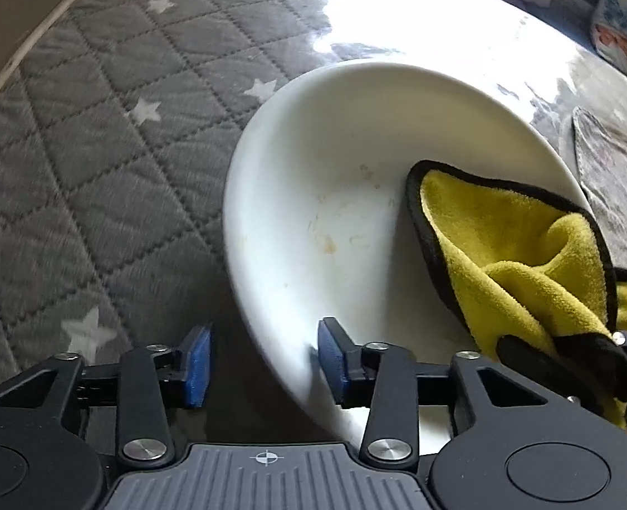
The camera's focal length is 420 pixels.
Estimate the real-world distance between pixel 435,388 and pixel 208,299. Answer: About 4.6 inches.
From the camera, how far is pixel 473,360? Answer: About 3.7 inches from the camera.
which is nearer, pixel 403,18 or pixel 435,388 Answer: Closer: pixel 435,388
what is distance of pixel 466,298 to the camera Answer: Roughly 7.1 inches from the viewpoint.
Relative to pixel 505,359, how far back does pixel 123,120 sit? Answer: About 1.6 inches.
